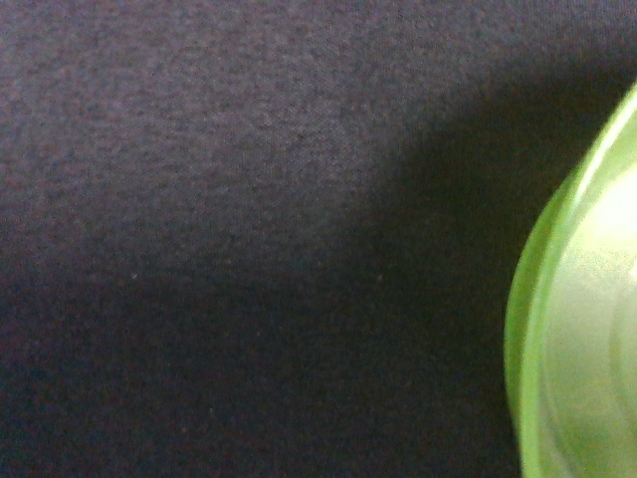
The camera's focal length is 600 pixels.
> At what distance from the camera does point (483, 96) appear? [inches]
approx. 4.5in
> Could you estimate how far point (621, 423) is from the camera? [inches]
approx. 4.4in
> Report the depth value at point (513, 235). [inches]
approx. 4.5in
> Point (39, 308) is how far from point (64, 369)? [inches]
approx. 0.5in
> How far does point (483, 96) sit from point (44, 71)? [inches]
approx. 3.3in
